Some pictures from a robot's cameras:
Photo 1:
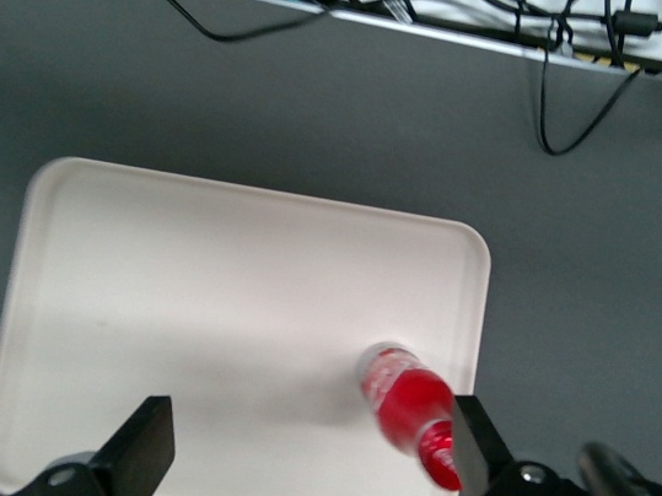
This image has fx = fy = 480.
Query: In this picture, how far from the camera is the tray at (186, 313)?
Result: The picture puts the tray at (186, 313) at a depth of 38.4 centimetres.
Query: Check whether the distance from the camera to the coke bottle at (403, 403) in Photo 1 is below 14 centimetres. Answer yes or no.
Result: no
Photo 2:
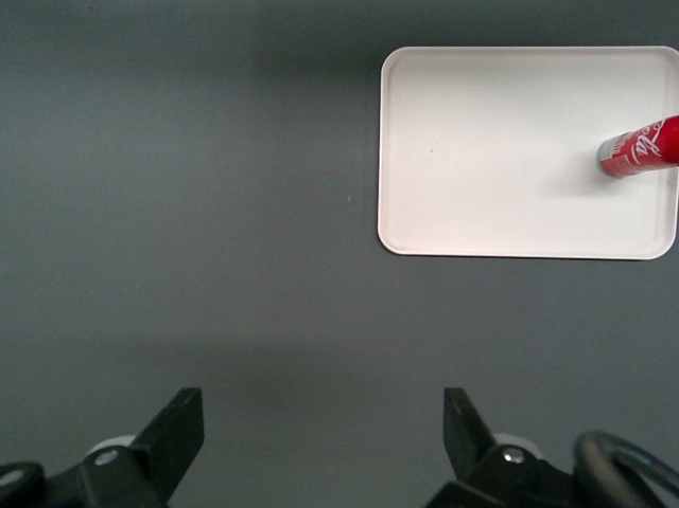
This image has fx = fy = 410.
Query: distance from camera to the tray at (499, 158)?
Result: The distance from the camera to the tray at (499, 158) is 52.9 centimetres.
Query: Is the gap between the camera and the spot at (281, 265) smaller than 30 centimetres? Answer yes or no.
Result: no
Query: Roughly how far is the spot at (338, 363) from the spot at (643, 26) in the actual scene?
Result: The spot at (338, 363) and the spot at (643, 26) sit about 58.2 centimetres from each other.
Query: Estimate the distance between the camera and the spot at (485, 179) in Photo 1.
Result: Relative to the camera, the spot at (485, 179) in Photo 1 sits at a depth of 40.7 centimetres.
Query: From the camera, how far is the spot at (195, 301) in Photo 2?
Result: The depth of the spot at (195, 301) in Photo 2 is 56.3 centimetres.
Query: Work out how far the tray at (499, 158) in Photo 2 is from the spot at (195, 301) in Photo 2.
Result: Taking depth into account, the tray at (499, 158) in Photo 2 and the spot at (195, 301) in Photo 2 are 45.0 centimetres apart.
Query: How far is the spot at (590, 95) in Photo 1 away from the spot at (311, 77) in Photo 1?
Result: Taking depth into account, the spot at (590, 95) in Photo 1 and the spot at (311, 77) in Photo 1 are 25.0 centimetres apart.
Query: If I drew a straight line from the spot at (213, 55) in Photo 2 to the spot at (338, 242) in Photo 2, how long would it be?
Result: The direct distance between the spot at (213, 55) in Photo 2 and the spot at (338, 242) in Photo 2 works out to 30.1 centimetres.
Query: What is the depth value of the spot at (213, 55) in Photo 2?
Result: The distance from the camera to the spot at (213, 55) in Photo 2 is 54.0 centimetres.
